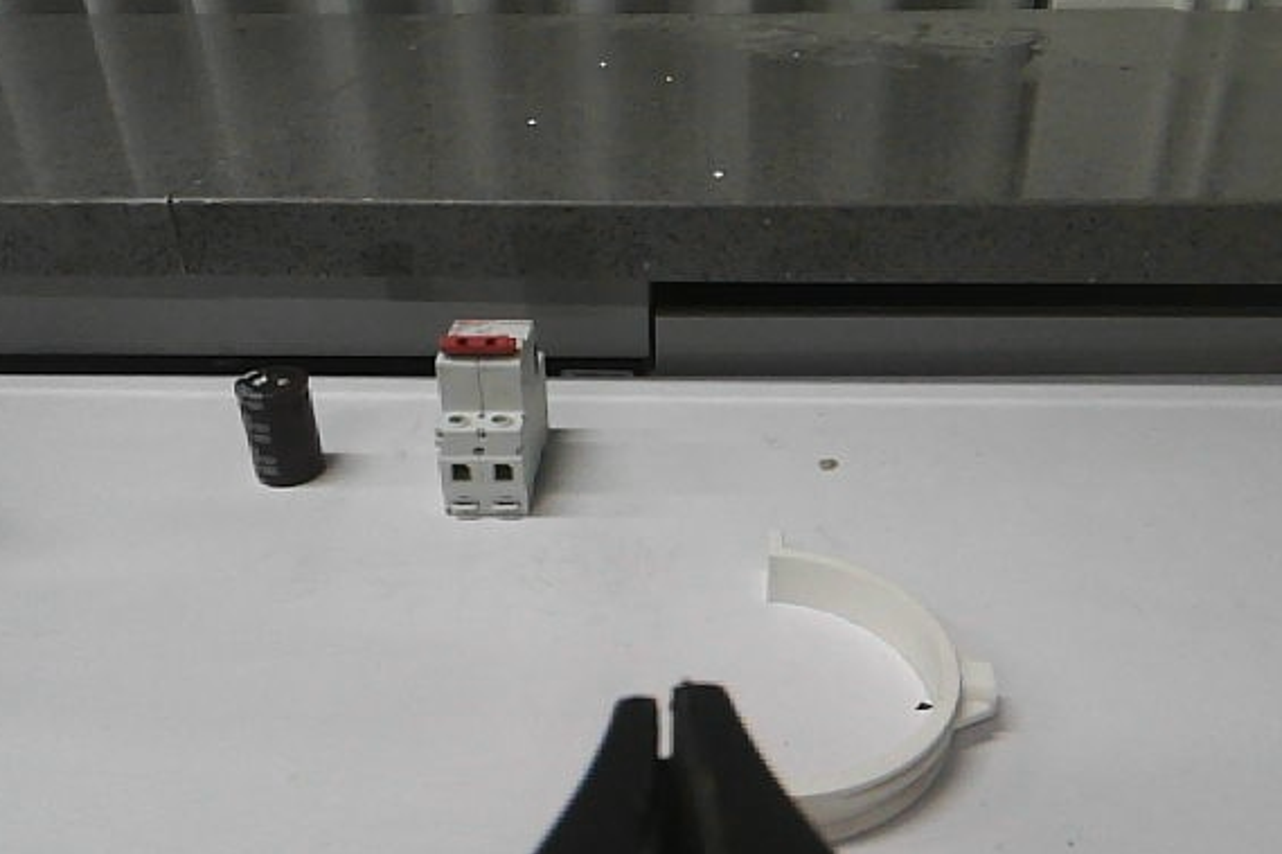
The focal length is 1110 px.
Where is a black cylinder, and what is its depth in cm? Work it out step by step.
Pixel: (276, 408)
Opposite edges: (266, 367), (295, 483)
Apparent span = √((295 − 266)² + (483 − 367)²) = 120 px
Real span ≈ 5.2 cm
Depth = focal length × real span ÷ apparent span = 1110 × 5.2 ÷ 120 = 48.1 cm
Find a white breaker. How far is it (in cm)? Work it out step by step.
Pixel: (492, 431)
Opposite edges: (491, 321), (491, 514)
Apparent span = 514 − 321 = 193 px
Real span ≈ 8.1 cm
Depth = focal length × real span ÷ apparent span = 1110 × 8.1 ÷ 193 = 46.6 cm
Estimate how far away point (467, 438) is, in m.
0.45
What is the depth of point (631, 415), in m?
0.55
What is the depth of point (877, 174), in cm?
55.9
